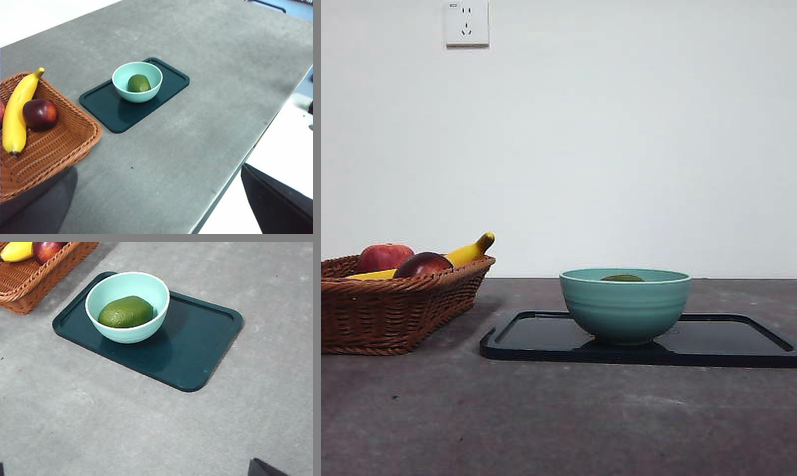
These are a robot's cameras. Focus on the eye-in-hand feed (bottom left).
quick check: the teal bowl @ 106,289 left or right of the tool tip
Left

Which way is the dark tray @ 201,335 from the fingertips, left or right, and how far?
Right 112 mm

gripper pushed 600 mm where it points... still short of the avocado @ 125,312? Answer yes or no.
No

